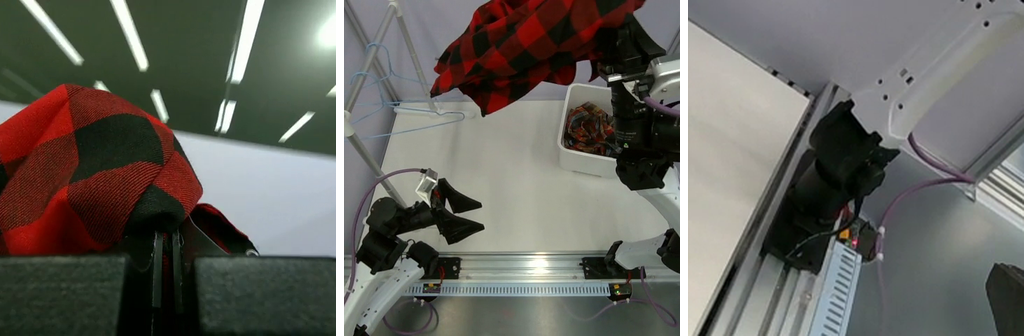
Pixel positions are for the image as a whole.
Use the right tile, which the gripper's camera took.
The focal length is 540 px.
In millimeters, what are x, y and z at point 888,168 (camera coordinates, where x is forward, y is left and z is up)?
(833, -49, -2)

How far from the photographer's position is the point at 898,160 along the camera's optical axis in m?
0.864

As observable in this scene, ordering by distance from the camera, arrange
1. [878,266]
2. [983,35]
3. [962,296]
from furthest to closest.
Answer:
[962,296] > [878,266] > [983,35]

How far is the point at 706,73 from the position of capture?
2.417 feet

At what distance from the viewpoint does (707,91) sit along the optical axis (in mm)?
712

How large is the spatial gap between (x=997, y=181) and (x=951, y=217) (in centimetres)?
22.0

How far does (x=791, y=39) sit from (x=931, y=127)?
0.274 m

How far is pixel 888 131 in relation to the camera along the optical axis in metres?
0.545

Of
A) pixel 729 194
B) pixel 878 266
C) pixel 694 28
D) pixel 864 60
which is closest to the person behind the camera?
pixel 729 194

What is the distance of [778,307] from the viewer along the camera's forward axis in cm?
53.4

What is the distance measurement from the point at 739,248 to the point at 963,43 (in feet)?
1.025

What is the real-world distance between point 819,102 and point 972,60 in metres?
0.372

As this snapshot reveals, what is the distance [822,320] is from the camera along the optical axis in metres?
0.556

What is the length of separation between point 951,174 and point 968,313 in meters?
0.272

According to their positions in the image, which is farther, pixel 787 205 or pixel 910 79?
pixel 787 205

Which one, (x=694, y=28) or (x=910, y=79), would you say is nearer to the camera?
(x=910, y=79)

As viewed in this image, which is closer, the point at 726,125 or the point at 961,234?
the point at 726,125

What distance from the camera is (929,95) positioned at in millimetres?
534

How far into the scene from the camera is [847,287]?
61.0cm

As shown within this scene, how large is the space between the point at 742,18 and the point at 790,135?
245mm

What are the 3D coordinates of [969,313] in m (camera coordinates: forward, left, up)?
(0.708, -0.151, -0.194)

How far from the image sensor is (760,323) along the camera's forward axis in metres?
0.511

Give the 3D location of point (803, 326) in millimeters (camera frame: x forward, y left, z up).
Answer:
(535, 54, -162)
